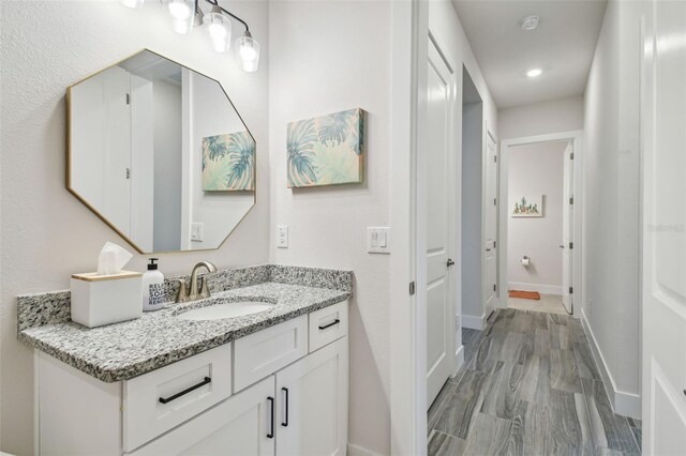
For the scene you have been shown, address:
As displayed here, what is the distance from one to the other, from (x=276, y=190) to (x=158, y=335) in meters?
1.05

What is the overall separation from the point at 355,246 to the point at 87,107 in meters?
1.13

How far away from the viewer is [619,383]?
6.77ft

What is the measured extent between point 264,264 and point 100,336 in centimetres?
92

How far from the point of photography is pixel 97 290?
3.31 ft

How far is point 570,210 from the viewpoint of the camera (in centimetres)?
420

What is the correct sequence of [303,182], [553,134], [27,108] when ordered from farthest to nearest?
[553,134]
[303,182]
[27,108]

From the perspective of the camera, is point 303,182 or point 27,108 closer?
point 27,108

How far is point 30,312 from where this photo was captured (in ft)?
3.28

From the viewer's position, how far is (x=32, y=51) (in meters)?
1.02

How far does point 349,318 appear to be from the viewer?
157 cm

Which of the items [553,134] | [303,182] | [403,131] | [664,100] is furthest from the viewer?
[553,134]

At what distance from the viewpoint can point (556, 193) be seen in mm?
5504

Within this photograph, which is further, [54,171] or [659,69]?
[54,171]

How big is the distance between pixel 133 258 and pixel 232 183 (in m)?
0.58

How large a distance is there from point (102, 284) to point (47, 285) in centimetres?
20

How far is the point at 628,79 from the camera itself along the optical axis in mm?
1993

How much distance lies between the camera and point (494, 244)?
14.5 feet

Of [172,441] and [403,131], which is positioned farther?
[403,131]

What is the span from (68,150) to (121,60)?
15.4 inches

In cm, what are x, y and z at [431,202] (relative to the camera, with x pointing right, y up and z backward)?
(55, 16, -212)

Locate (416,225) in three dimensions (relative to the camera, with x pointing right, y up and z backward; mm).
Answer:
(309, 11, -1427)

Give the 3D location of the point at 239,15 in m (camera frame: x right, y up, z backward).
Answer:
(-0.52, 1.06, -1.69)
